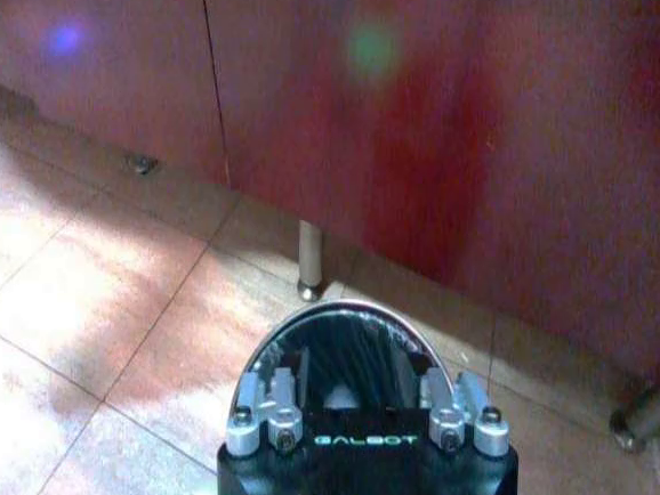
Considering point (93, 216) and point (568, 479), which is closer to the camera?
point (568, 479)

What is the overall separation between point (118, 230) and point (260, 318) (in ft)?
1.196

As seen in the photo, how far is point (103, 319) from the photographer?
0.699 metres

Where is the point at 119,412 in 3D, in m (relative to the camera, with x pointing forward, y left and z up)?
(0.610, 0.344, -0.203)

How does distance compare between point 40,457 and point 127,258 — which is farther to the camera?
point 127,258

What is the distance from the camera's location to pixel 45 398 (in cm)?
61.5

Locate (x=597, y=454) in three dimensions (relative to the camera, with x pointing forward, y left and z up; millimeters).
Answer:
(619, -454, -263)

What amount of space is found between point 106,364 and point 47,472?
14.0 cm

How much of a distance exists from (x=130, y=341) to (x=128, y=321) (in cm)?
3.7

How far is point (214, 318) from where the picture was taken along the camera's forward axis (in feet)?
2.349

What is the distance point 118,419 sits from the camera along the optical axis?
60.4cm

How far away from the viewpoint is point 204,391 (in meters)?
0.640

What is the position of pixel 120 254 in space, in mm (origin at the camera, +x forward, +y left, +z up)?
(781, 438, -12)

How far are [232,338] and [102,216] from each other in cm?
39.8

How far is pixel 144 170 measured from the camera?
918 millimetres

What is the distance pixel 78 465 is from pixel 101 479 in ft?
0.138

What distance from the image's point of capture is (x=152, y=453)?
581 millimetres

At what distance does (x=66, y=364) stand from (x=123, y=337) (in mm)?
92

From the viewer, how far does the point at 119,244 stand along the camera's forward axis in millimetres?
794

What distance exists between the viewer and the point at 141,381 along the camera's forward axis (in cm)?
64.0

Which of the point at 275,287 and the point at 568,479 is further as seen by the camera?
the point at 275,287
